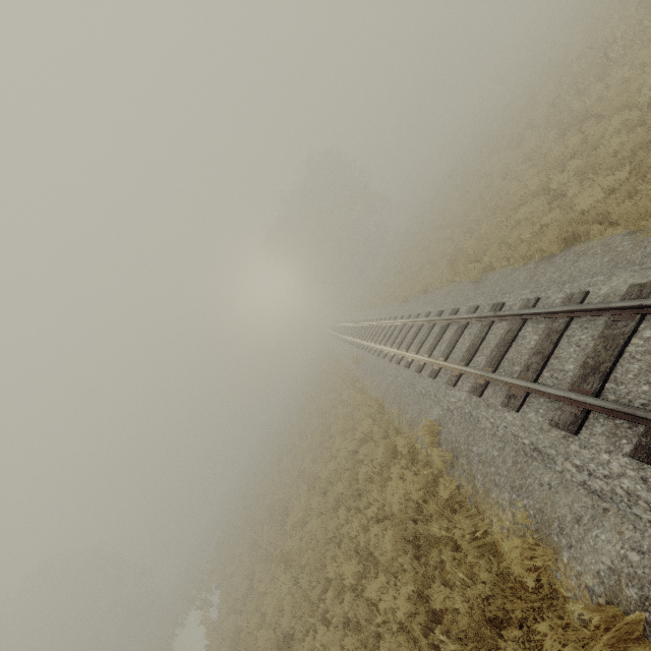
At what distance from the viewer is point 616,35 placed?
40.0 ft

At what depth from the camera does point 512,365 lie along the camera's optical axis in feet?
21.5

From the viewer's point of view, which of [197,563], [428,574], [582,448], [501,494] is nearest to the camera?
[582,448]

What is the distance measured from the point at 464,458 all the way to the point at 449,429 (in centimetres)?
103

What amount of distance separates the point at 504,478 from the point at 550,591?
1.55 m

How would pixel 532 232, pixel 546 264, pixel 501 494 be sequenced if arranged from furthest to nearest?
pixel 532 232
pixel 546 264
pixel 501 494

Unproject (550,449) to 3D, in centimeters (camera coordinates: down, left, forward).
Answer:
(179, -327, 472)

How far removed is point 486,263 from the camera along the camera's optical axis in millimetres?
11805

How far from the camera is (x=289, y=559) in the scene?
509 inches

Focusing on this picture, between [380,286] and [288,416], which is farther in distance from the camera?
[288,416]

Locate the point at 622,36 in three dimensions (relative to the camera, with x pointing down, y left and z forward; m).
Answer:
(-10.16, -10.41, 11.43)

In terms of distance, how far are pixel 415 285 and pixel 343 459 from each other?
391 inches

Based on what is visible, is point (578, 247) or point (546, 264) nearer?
point (578, 247)

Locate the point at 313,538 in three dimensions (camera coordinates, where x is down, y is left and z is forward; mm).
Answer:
(7595, 417, 11602)

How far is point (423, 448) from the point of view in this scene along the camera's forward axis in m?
8.11

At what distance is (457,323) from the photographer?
10148mm

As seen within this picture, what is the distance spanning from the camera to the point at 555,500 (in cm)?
435

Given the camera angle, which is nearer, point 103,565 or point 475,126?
point 475,126

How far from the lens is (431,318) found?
11812 millimetres

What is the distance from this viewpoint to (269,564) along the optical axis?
14.4m

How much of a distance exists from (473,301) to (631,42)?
10126mm
